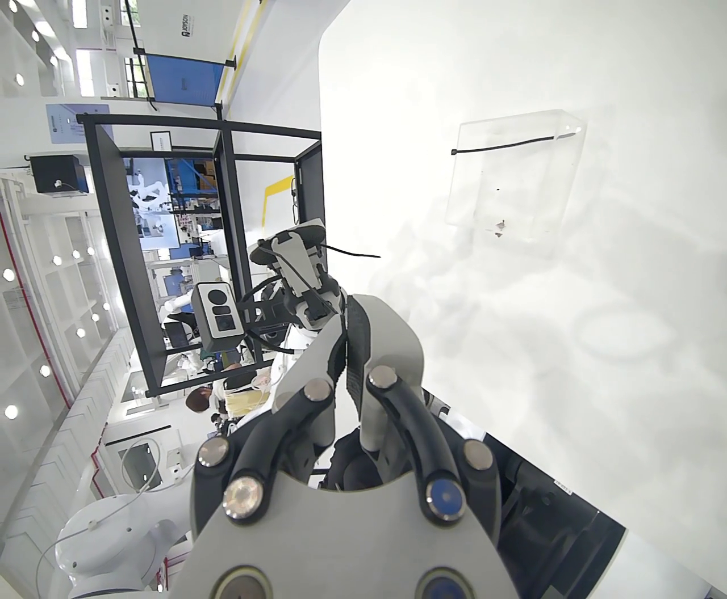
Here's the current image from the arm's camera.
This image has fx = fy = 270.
Input: the depth at the surface at (543, 98)?
Output: ~21.7 cm.
Input: How far is the surface at (113, 297) from me, looking through this camera?
Output: ~455.6 cm.
Input: the surface at (458, 192) or the surface at (116, 330) nearer to camera
Output: The surface at (458, 192).
Input: Find the real distance, not the image one, between the surface at (543, 98) and the surface at (116, 330).
Output: ~620.7 cm.
Input: What is the distance between the camera and the surface at (415, 70)?
Output: ~33.0 cm.
